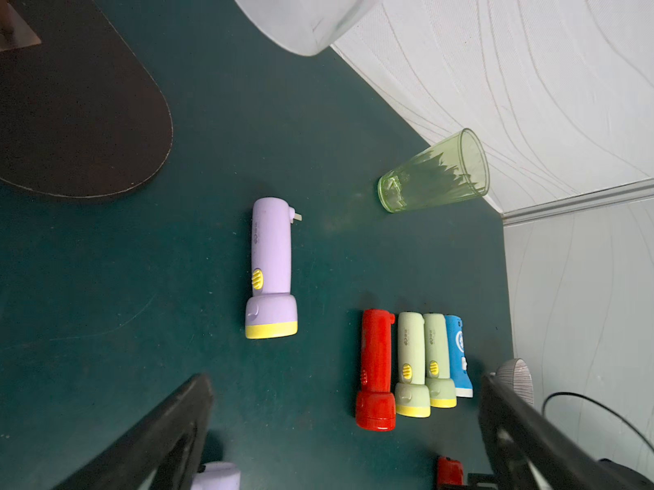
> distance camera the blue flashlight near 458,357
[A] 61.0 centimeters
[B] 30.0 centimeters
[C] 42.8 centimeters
C
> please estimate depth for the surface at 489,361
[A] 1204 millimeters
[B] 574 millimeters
B
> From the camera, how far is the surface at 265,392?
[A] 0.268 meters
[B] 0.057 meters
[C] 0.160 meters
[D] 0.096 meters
A
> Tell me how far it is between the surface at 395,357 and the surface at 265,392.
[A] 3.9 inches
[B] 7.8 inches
B
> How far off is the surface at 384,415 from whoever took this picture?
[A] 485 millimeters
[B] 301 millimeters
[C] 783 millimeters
B
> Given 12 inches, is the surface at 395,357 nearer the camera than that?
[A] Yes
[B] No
B
